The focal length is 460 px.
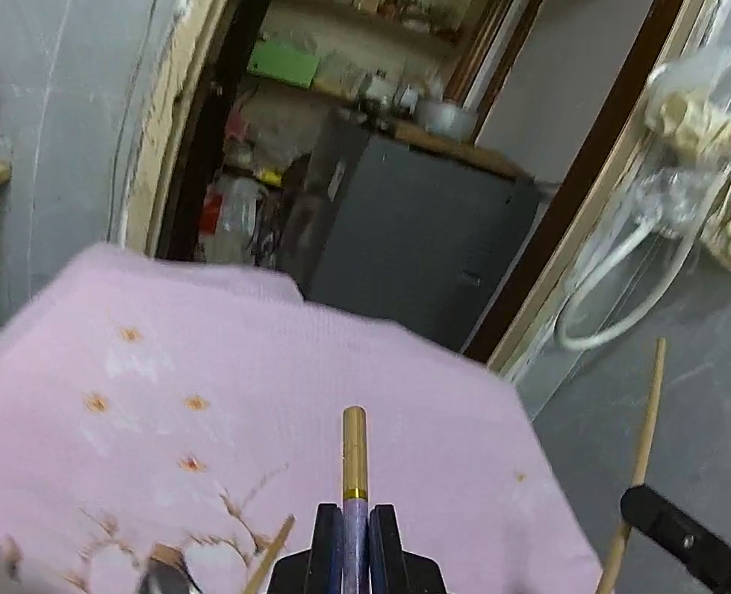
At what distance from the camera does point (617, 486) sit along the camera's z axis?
65.7cm

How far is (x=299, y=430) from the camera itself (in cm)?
30.4

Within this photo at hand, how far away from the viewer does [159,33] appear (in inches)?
19.85

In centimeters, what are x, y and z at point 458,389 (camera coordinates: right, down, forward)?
(9.0, 8.7, 42.8)

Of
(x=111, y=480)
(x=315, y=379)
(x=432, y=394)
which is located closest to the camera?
(x=111, y=480)

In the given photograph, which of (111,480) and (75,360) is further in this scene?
(75,360)

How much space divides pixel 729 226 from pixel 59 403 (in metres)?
0.768

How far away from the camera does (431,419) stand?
1.228ft

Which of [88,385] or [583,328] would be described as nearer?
[88,385]

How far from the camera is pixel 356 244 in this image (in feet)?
3.553

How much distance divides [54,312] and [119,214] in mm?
380

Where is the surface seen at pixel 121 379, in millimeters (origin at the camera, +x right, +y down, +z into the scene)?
(-162, 48, 271)

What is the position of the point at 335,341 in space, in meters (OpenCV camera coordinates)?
(-0.026, 0.039, 0.396)

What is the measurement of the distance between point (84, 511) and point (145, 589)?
0.183ft

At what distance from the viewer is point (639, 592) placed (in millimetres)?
519

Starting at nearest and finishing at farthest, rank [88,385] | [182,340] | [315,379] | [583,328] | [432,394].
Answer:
[88,385] → [182,340] → [315,379] → [432,394] → [583,328]

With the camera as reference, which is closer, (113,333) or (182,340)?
(113,333)

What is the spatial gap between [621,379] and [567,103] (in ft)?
2.748

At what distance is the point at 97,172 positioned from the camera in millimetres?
575

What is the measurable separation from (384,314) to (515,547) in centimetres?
92.2

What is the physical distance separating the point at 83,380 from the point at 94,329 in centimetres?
4.9

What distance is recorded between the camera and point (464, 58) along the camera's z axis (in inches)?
66.18

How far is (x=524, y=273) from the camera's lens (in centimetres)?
87.5
